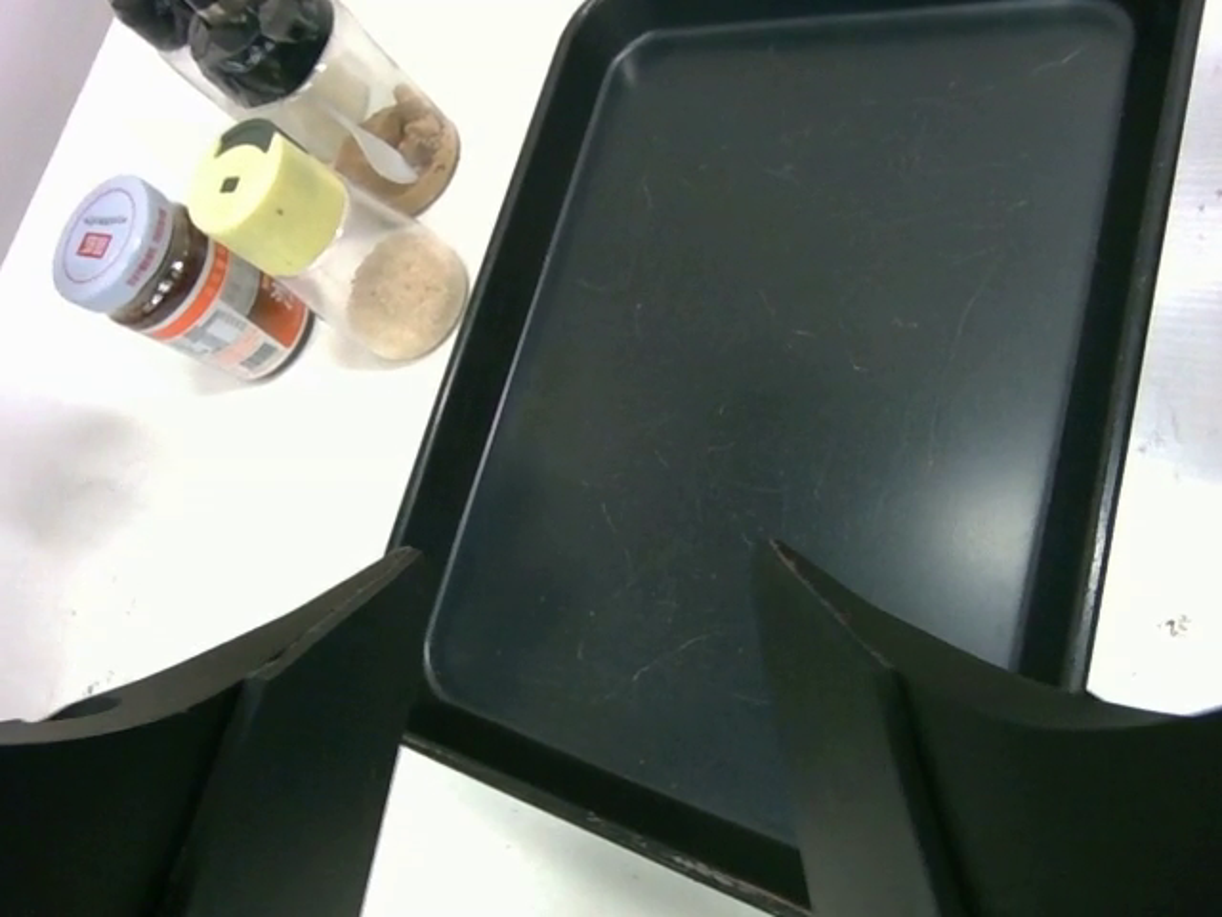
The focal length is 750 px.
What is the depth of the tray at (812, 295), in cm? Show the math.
Real size ≈ 23.7 cm
Opposite edges: (454, 361), (1118, 480)
Size in the image = √((1118 - 454)² + (480 - 361)²) = 675 px
Distance = focal length × real size / size in the image = 750 × 23.7 / 675 = 26.3 cm
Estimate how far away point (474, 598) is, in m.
0.30
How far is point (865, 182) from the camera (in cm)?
28.5
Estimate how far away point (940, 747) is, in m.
0.07
